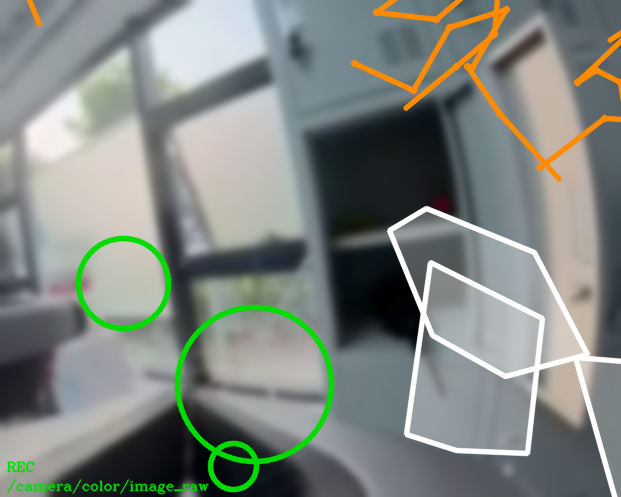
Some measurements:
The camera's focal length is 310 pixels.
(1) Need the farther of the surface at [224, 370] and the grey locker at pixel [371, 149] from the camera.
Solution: The more distant is the surface at [224, 370].
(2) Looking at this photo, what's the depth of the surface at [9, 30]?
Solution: Around 1.23 metres.
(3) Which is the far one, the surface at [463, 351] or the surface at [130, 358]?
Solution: The surface at [130, 358] is the farther one.
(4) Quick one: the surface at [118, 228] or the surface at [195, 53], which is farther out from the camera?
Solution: The more distant is the surface at [118, 228].
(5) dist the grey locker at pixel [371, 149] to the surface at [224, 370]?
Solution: roughly 1.39 metres
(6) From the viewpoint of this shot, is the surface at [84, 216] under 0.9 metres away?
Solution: no
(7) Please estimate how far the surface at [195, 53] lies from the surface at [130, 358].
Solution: Around 1.82 metres, point to point.
